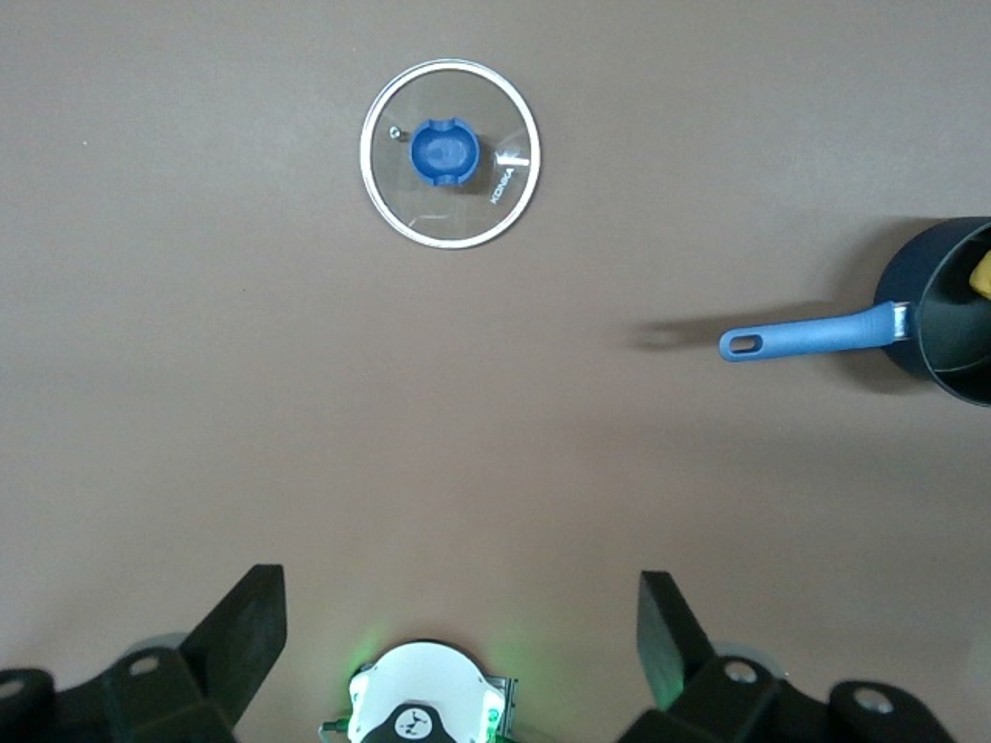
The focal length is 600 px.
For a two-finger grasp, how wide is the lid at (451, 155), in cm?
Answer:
17.1 centimeters
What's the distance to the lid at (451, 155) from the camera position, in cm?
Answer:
52.8 centimeters
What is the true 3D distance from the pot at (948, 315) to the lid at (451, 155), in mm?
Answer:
506 millimeters
